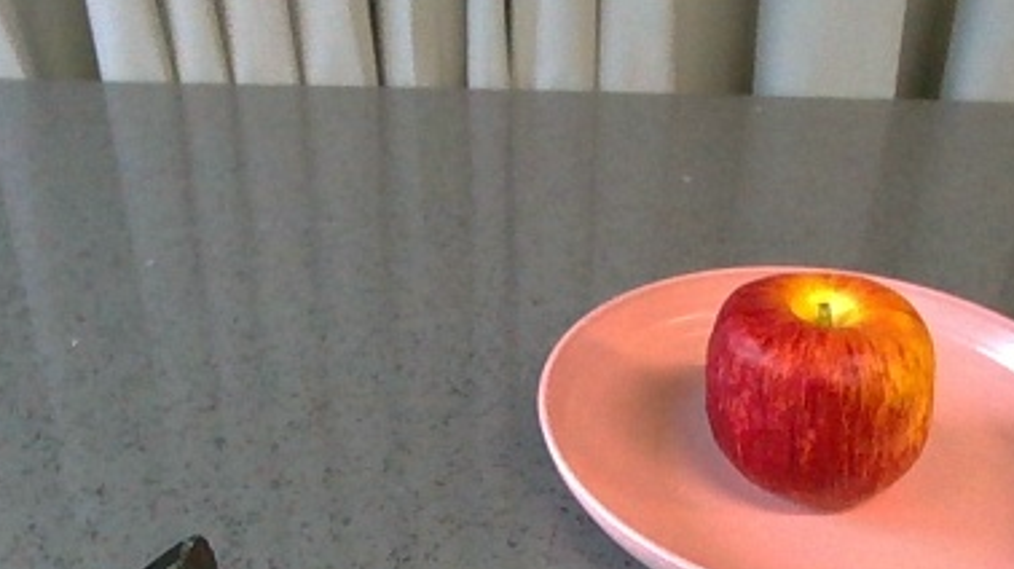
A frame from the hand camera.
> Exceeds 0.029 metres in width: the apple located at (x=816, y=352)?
Yes.
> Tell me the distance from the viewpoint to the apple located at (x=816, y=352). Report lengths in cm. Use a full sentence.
The apple located at (x=816, y=352) appears at a camera distance of 30.4 centimetres.
